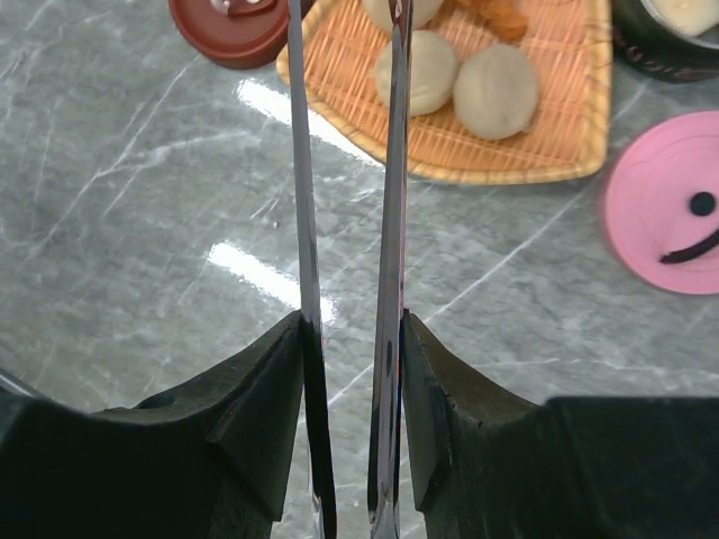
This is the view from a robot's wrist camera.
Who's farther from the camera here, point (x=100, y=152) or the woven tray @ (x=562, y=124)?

Point (x=100, y=152) is further.

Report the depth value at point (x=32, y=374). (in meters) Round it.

It's roughly 0.42 meters from the lens.

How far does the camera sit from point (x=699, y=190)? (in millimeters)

294 millimeters or so.

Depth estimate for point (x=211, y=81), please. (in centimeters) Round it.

The depth is 36 centimeters.

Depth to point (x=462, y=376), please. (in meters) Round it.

0.09 meters from the camera.

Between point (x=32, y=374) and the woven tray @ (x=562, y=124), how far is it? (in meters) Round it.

About 0.51 meters.

